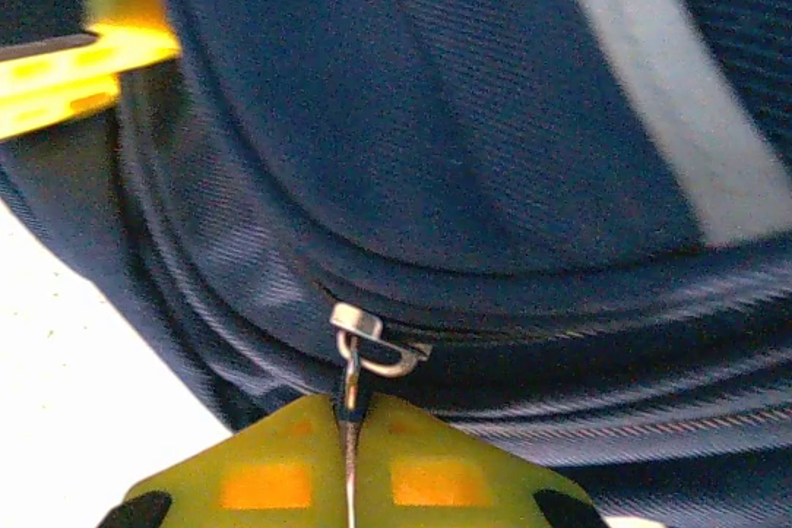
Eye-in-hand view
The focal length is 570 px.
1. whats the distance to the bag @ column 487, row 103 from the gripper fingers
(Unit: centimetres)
Around 5.6 centimetres to the bag @ column 487, row 103.
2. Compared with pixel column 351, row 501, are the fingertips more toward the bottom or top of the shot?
The fingertips are nearer the top of the shot than pixel column 351, row 501.
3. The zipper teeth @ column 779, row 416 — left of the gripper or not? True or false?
False.
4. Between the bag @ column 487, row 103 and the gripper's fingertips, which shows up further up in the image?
In the image, the bag @ column 487, row 103 appears further up.
